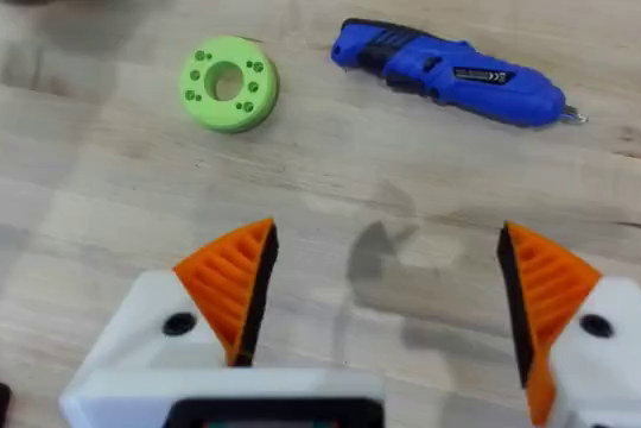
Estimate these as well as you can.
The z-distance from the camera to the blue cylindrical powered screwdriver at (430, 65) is 37 centimetres.
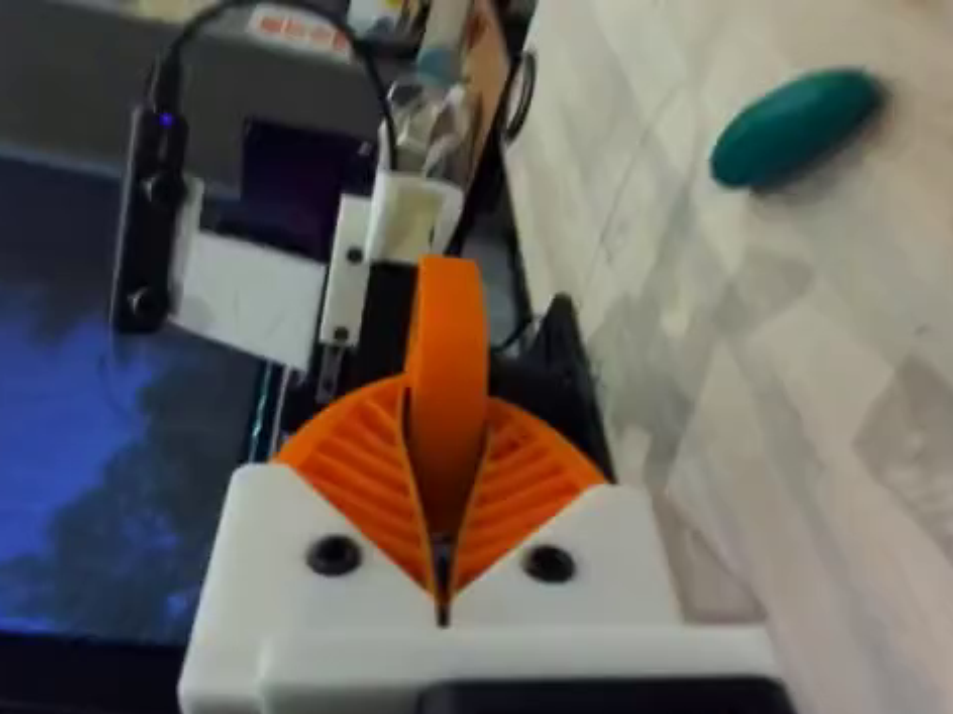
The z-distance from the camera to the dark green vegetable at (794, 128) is 30 centimetres.
